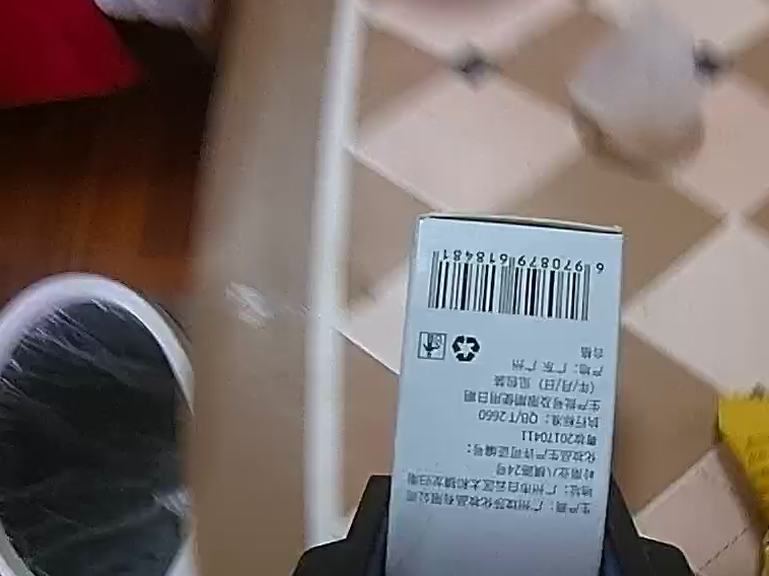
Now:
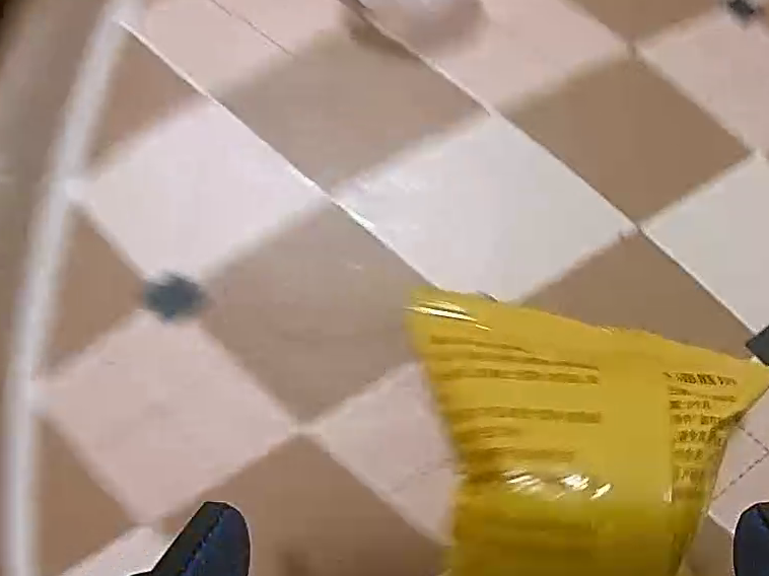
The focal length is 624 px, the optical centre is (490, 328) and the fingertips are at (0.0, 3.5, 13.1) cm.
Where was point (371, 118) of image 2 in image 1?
[634, 239]
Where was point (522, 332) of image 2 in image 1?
out of view
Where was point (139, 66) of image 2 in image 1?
[377, 197]
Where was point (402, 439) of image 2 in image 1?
[706, 523]
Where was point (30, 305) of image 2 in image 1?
[319, 437]
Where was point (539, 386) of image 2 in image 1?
out of view
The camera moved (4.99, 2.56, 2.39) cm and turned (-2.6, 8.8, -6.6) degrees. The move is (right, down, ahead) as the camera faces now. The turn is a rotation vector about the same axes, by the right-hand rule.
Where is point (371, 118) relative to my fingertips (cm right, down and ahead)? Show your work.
In image 1: (634, 239)
Lens distortion: small
With the camera's turn undone = (634, 239) rotated by (2.6, -8.8, 6.6) degrees = (547, 224)
Parallax in x = 547 - 371 = 176 px
Pixels from centre = 547 - 490 = 57 px
Depth = (focal length × move right - pixels from centre × move ahead) / parallax = (624 × 4.99 - 57 × 2.39) / 176 = (3113.76 - 136.23) / 176 = 2977.53 / 176 = 16.9 cm
Right of the camera ≈ -3.4 cm
Down from the camera ≈ -6.0 cm
From the fingertips = (right, down, depth) - fingertips = (-3.4, -6.0, 16.9) - (0.0, 3.5, 13.1) = (-3.4, -9.5, 3.8) cm
If I closed now, would that point be between the fingertips? no
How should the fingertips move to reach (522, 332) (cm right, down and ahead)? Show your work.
In image 1: out of view, so can't triangulate
Depth ≈ 14.0 cm
Right of the camera = (x - centre x) × depth / focal length = (522 - 490) × 14.0 / 624 = 0.7 cm
Down from the camera = (y - centre y) × depth / focal length = (332 - 328) × 14.0 / 624 = 0.1 cm
From the fingertips = (right, down, depth) - fingertips = (0.7, 0.1, 14.0) - (0.0, 3.5, 13.1) = (0.7, -3.4, 0.9) cm
If I closed now, would that point be between the fingertips? no
